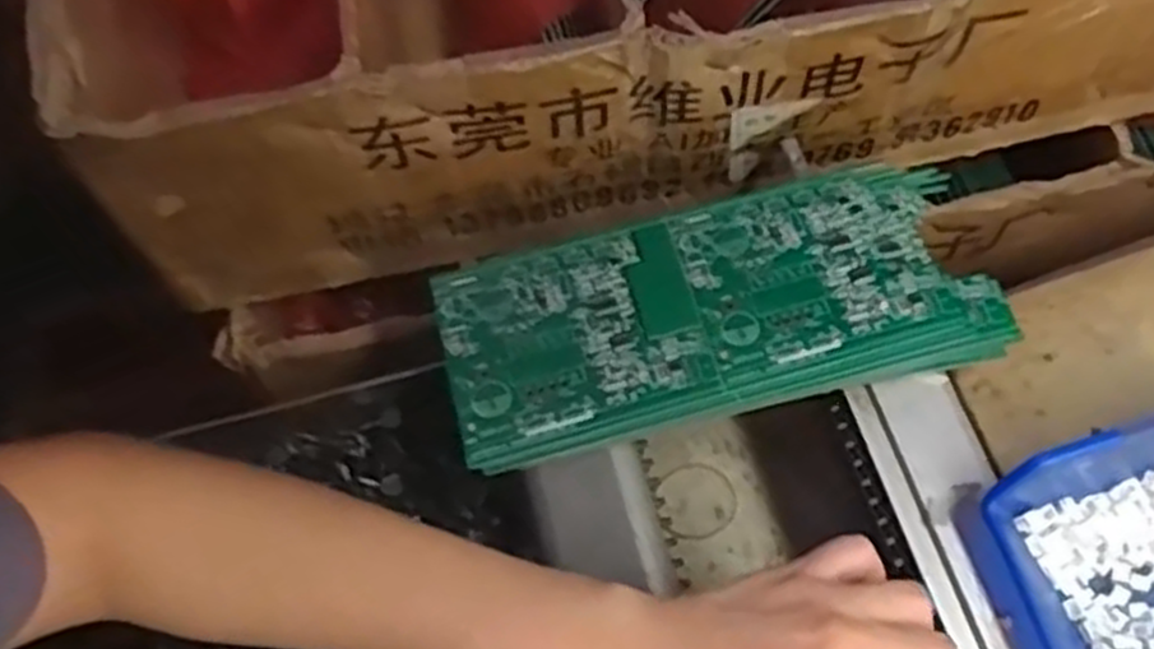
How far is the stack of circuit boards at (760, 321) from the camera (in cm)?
45.1
